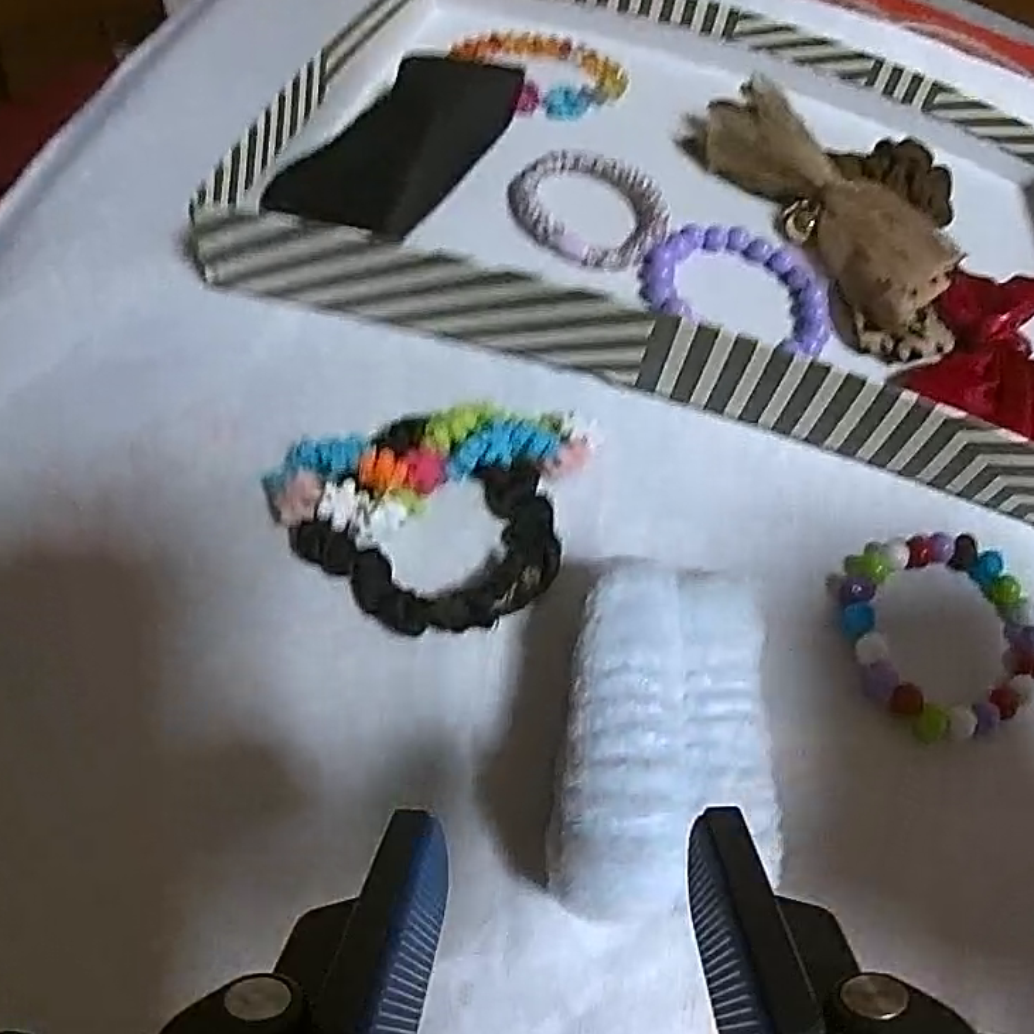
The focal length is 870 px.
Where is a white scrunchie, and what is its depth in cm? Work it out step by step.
Position in the image: (662, 737)
Endpoints: (659, 917), (680, 574)
Span in the image = sqrt((680 - 659)**2 + (917 - 574)**2) = 344 px
Actual span ~ 7.7 cm
Distance = focal length * actual span / span in the image = 870 * 7.7 / 344 = 19.5 cm
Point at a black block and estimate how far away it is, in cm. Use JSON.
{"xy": [402, 150], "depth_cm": 25.5}
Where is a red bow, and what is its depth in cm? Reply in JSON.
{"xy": [996, 362], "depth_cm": 27.2}
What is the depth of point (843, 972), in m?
0.084
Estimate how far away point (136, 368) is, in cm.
24.0
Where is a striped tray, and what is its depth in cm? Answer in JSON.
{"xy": [432, 299], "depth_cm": 24.3}
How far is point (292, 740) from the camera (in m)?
0.201
